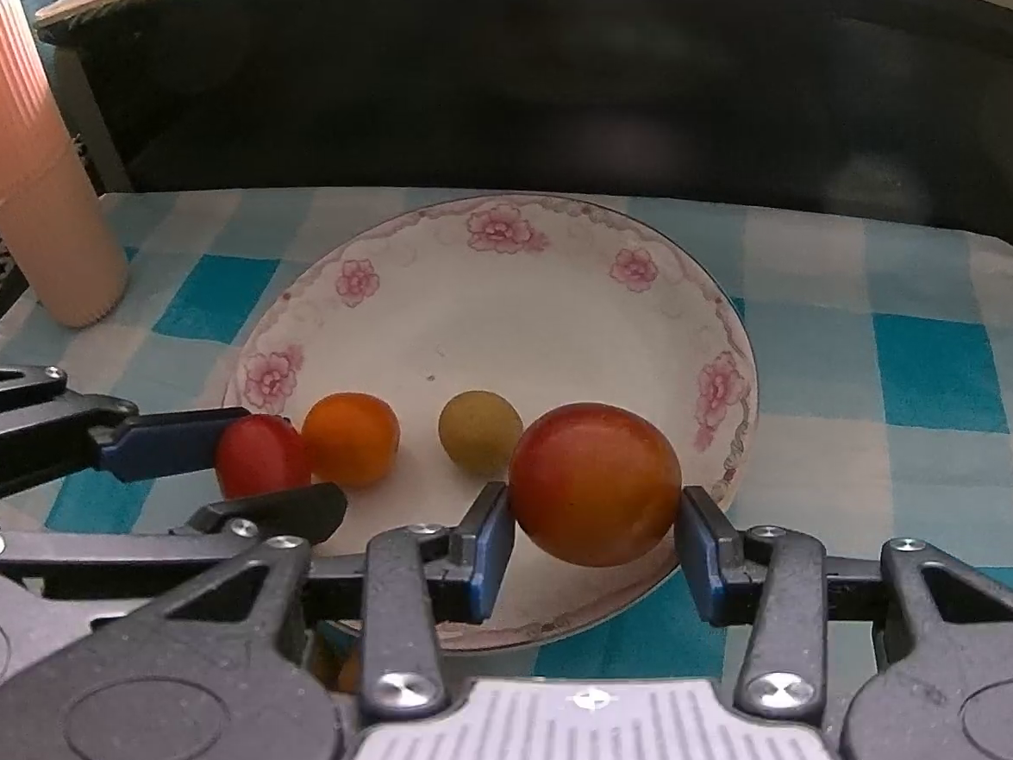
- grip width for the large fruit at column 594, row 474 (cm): 4
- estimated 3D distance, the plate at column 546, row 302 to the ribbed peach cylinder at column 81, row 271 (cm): 24
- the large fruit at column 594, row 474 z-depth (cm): 12
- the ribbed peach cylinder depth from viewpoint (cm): 25
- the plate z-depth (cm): 26
